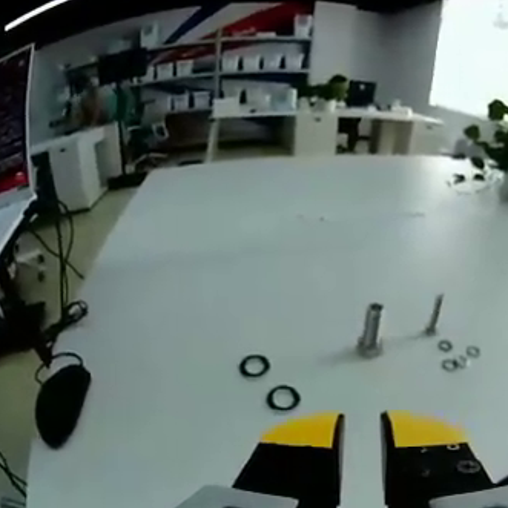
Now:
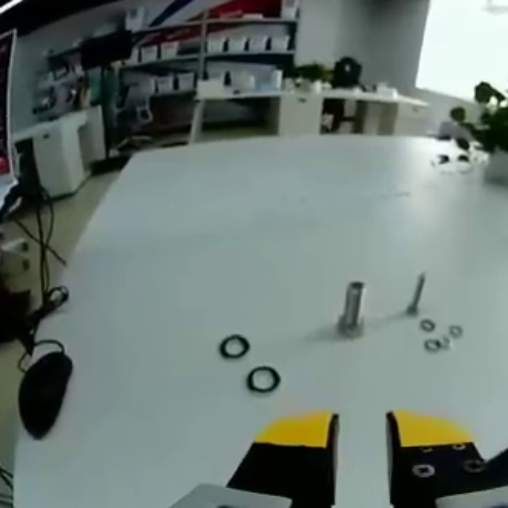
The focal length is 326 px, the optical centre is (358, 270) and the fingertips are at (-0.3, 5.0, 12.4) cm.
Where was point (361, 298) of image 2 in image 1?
[380, 319]
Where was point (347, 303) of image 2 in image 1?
[366, 324]
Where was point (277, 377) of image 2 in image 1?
[297, 396]
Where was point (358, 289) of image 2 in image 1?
[377, 310]
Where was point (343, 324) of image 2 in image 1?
[362, 345]
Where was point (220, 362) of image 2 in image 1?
[239, 381]
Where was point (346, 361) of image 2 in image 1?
[365, 381]
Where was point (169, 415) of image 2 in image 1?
[187, 430]
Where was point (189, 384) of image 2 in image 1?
[208, 401]
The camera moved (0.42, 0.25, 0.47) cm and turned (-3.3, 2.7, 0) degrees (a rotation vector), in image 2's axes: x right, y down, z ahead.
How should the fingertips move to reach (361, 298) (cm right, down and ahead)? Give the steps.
Same point in image 1: (380, 319)
Lens distortion: small
With the camera's turn undone = (380, 319) rotated by (3.3, -2.7, 0) degrees = (365, 300)
Parallax in x = 365 - 361 = 4 px, too small to triangulate
Depth by eye: about 35.1 cm
Right of the camera = (x - centre x) * depth / focal length = (361 - 358) * 35.1 / 326 = 0.3 cm
Down from the camera = (y - centre y) * depth / focal length = (298 - 270) * 35.1 / 326 = 3.0 cm
From the fingertips = (right, down, depth) - fingertips = (0.3, 3.0, 35.1) - (-0.3, 5.0, 12.4) = (0.6, -2.0, 22.7) cm
Between the fingers? no
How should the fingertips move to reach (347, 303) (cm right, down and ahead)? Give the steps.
Same point in image 1: (366, 324)
Lens distortion: small
With the camera's turn undone = (366, 324) rotated by (3.3, -2.7, 0) degrees = (351, 305)
Parallax in x = 351 - 347 = 4 px, too small to triangulate
Depth by eye: about 35.6 cm
Right of the camera = (x - centre x) * depth / focal length = (347 - 358) * 35.6 / 326 = -1.2 cm
Down from the camera = (y - centre y) * depth / focal length = (303 - 270) * 35.6 / 326 = 3.6 cm
From the fingertips = (right, down, depth) - fingertips = (-1.2, 3.6, 35.6) - (-0.3, 5.0, 12.4) = (-0.9, -1.4, 23.2) cm
Between the fingers? no
